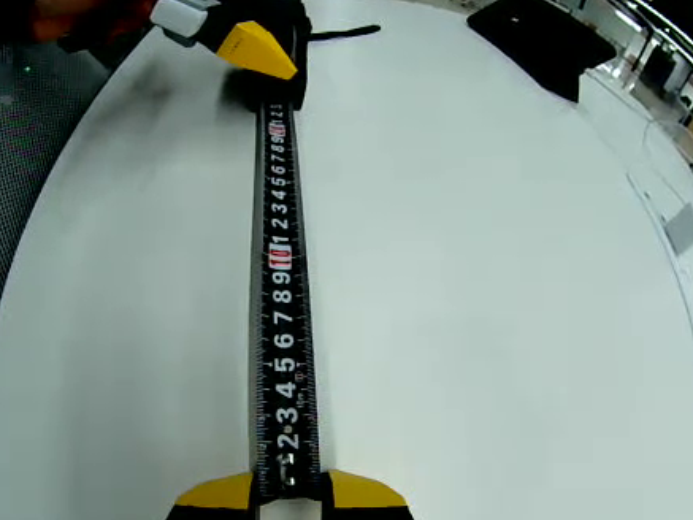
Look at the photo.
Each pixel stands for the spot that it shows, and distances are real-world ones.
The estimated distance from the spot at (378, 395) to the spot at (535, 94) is 37.5 cm.
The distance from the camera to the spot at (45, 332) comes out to 12.5 cm.
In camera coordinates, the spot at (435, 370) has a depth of 14.5 cm.
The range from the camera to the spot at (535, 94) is 31.3 cm.
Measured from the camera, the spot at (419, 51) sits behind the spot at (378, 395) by 18.2 cm.
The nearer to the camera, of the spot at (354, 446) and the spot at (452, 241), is the spot at (354, 446).
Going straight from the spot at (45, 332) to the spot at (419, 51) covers 41.4 cm.
